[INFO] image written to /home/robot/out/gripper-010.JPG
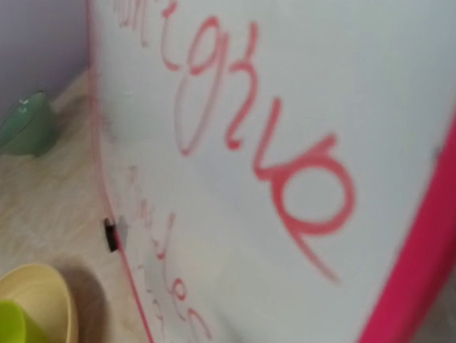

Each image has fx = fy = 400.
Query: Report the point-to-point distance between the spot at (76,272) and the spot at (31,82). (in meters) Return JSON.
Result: {"estimate_m": 0.504}
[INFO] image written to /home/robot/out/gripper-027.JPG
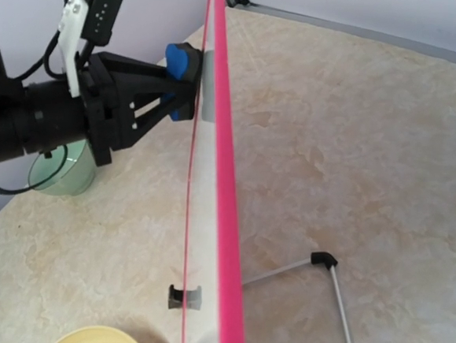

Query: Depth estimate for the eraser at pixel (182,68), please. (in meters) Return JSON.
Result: {"estimate_m": 0.345}
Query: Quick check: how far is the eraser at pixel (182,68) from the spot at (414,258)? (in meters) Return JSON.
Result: {"estimate_m": 0.263}
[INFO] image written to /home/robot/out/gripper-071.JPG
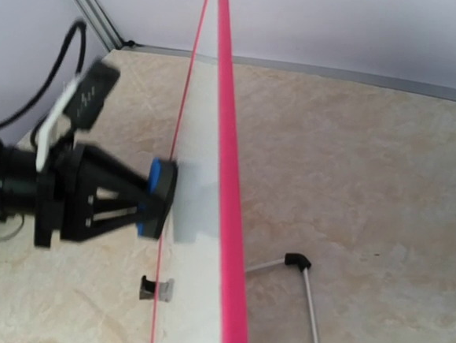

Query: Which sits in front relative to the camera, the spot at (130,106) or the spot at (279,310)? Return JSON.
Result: {"estimate": "spot at (279,310)"}
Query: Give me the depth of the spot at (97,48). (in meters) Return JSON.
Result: {"estimate_m": 0.875}
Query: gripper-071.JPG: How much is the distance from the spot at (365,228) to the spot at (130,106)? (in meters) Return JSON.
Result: {"estimate_m": 0.450}
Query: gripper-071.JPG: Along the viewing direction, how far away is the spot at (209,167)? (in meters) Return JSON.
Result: {"estimate_m": 0.148}
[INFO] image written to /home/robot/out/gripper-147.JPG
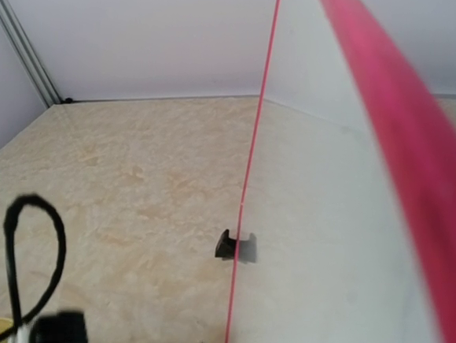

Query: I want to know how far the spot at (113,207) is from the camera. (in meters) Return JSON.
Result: {"estimate_m": 0.498}
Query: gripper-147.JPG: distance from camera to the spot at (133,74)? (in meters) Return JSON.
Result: {"estimate_m": 0.789}
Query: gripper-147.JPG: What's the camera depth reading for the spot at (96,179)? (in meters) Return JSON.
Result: {"estimate_m": 0.558}
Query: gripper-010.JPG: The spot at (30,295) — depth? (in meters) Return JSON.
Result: {"estimate_m": 0.373}
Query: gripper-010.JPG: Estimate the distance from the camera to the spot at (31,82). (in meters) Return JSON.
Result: {"estimate_m": 0.726}
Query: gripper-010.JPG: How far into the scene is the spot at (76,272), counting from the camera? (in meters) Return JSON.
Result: {"estimate_m": 0.374}
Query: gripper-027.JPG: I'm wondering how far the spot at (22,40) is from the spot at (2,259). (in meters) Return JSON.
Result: {"estimate_m": 0.387}
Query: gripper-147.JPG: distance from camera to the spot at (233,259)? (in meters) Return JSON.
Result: {"estimate_m": 0.389}
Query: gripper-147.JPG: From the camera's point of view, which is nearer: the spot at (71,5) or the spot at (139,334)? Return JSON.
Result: {"estimate": "spot at (139,334)"}
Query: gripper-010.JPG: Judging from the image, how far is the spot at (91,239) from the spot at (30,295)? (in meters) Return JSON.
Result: {"estimate_m": 0.086}
